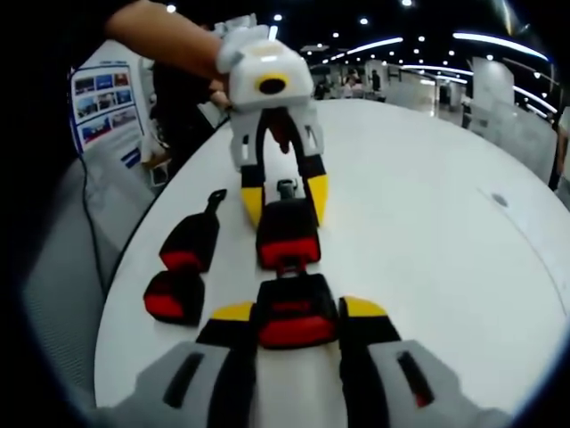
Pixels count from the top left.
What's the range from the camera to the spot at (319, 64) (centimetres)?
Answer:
Approximately 433.0 centimetres.
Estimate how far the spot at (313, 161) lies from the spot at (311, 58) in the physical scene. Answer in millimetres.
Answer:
I get 6398 millimetres.
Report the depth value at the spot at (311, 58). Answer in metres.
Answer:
Somewhere near 4.247 metres.
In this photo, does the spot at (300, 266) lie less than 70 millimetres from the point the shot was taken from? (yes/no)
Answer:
no
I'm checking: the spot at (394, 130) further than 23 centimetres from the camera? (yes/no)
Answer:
yes
